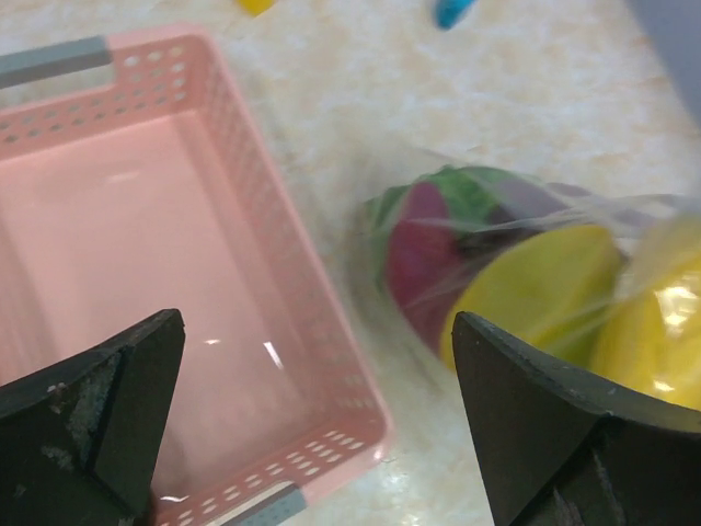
The estimated depth of the point at (223, 425) from the camera is 12.5 inches.
From where the picture was taken, the point at (452, 312) is about 9.6 inches away.
From where the picture was taken, the point at (569, 479) is about 3.3 inches away.
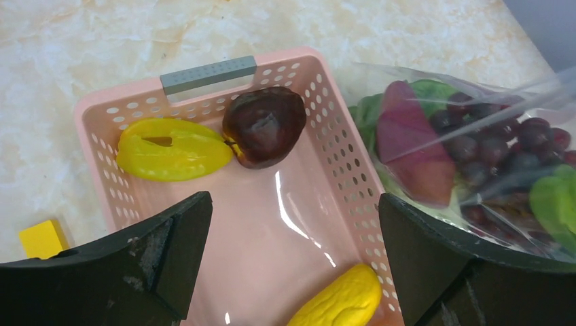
The estimated depth of the point at (197, 125) from the camera is 10.5 inches.
From where the picture was taken, the point at (143, 231) is about 3.7 inches away.
From where the picture was taken, the point at (223, 312) is about 10.8 inches away.
